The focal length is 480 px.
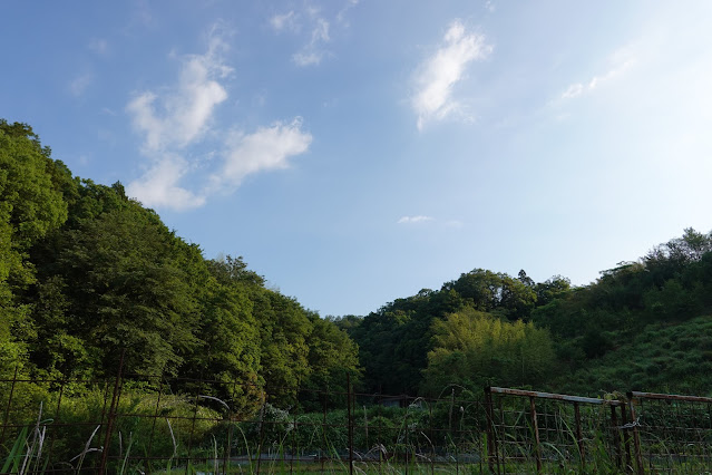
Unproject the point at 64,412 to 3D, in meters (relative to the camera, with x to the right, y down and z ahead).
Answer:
(-5.36, 3.20, 8.78)

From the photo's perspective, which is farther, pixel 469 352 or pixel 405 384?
pixel 405 384

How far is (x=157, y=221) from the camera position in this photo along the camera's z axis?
79.8 feet

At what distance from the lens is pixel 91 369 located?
15.8 m

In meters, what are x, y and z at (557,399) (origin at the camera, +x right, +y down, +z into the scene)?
(1.12, 0.90, 2.65)

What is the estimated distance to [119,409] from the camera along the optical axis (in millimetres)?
8688

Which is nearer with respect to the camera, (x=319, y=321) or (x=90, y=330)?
(x=90, y=330)

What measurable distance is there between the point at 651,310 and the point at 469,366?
1109cm

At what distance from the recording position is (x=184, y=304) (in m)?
19.3

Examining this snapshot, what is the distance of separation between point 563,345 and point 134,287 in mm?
21135

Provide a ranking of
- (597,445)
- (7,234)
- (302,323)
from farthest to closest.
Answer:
(302,323), (7,234), (597,445)

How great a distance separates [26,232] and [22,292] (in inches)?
80.1

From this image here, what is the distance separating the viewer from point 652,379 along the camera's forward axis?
18.9 m

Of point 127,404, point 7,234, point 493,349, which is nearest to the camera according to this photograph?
point 127,404

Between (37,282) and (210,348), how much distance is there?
7.86 metres

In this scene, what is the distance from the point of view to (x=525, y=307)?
38312 millimetres

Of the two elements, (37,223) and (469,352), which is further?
(469,352)

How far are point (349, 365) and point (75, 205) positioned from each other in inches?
843

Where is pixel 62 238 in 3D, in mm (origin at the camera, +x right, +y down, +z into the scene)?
(-10658, 20, 17391)

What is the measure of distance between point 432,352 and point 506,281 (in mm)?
14801

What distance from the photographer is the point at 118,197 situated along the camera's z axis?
21281 millimetres

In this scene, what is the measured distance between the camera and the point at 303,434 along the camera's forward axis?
1428 centimetres

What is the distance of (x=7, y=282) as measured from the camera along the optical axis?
587 inches
